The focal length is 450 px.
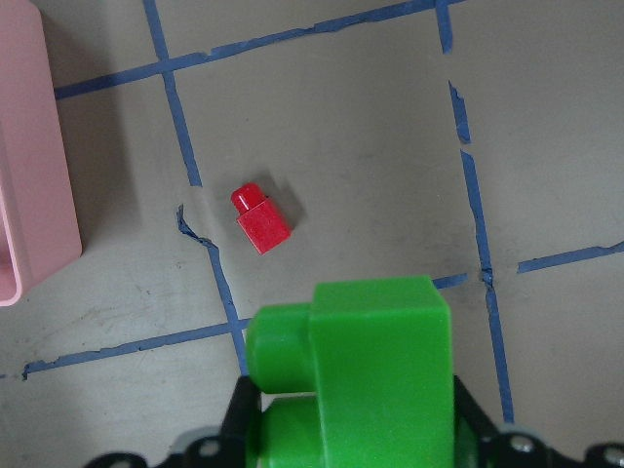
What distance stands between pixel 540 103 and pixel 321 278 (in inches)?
9.60

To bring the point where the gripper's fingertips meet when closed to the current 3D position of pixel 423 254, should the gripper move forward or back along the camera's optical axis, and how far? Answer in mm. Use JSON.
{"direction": "forward", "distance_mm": 250}

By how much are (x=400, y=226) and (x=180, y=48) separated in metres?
0.244

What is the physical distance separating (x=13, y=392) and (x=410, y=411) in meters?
0.467

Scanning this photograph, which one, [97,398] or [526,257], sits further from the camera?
[97,398]

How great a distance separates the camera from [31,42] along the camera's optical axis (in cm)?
35.9

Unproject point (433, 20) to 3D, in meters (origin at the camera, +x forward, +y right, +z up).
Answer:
(0.375, 0.096, 0.175)

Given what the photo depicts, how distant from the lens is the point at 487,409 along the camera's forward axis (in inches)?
17.14

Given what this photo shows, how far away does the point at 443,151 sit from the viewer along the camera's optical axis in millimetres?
393

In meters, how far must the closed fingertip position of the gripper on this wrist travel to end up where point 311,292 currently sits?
0.258

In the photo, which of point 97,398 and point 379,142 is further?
point 97,398

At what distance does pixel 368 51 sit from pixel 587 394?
381mm

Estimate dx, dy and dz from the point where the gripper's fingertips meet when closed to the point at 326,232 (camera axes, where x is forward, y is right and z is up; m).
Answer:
(0.248, -0.003, 0.059)

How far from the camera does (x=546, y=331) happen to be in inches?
16.57

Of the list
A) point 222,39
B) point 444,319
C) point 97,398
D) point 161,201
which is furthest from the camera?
point 97,398

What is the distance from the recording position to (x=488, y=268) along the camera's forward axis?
41.1 cm

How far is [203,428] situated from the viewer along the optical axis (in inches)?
17.48

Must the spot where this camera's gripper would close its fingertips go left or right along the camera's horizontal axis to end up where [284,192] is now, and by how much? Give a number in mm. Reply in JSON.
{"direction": "left", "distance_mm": 41}

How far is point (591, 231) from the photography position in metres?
0.404

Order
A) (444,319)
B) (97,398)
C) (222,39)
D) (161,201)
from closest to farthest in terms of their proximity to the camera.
(444,319)
(222,39)
(161,201)
(97,398)

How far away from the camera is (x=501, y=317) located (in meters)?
0.419

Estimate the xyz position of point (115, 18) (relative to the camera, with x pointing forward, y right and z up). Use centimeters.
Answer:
(37.8, -17.1, 18.0)

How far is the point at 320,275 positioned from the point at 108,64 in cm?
26.0

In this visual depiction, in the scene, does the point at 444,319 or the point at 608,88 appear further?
the point at 608,88

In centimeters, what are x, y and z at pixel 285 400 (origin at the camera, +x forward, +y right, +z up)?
(14.4, -1.0, -5.4)

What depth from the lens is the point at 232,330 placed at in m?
0.425

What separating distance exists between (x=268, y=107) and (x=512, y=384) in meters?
0.344
